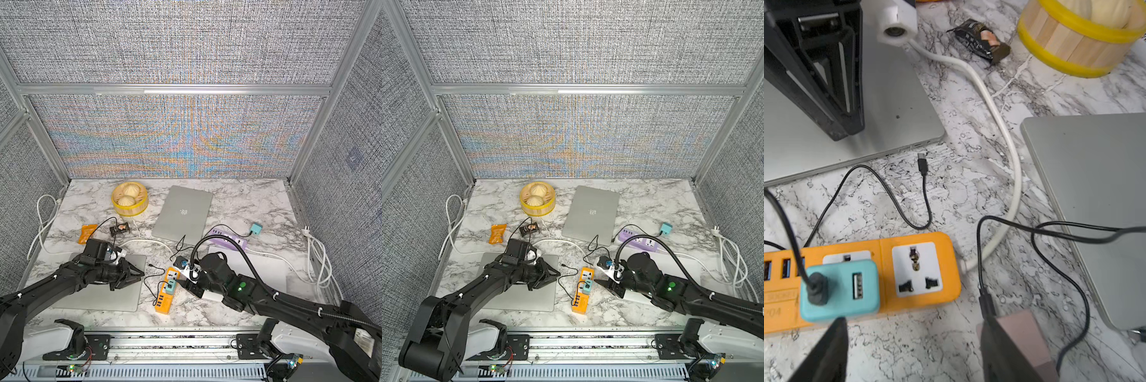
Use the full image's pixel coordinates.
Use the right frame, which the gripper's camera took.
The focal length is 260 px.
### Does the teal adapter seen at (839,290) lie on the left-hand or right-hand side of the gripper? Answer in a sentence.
From the hand's current position, the teal adapter seen at (839,290) is to the left.

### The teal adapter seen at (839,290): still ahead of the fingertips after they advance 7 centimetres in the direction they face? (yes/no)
no

